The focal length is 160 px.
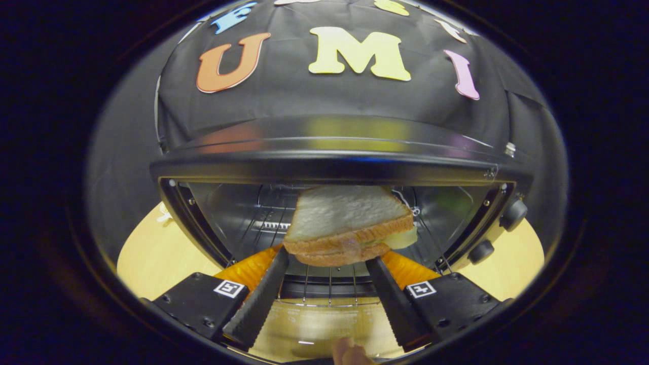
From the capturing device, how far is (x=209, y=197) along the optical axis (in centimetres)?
11.8

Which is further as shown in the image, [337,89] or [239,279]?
[337,89]

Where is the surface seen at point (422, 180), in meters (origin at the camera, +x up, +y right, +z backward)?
(0.003, 0.046, -0.071)

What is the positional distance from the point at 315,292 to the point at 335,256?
0.090 m

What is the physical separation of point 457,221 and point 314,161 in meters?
0.151

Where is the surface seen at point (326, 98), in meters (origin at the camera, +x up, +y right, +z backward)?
(0.287, -0.006, -0.404)

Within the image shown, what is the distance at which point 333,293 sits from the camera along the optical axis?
5.80 inches

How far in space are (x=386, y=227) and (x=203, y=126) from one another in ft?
1.997

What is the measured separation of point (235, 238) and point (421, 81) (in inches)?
26.70

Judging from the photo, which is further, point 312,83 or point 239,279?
point 312,83

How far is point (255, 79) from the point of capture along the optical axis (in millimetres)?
358

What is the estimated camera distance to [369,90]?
0.398 meters

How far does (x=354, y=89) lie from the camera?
0.397 meters

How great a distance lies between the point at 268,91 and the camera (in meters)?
0.381

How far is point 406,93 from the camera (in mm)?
397

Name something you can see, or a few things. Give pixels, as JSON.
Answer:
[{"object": "wire rack", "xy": [329, 284]}, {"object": "light wooden table", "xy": [152, 253]}, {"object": "black toaster oven", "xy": [334, 152]}]

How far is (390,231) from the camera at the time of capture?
109 mm
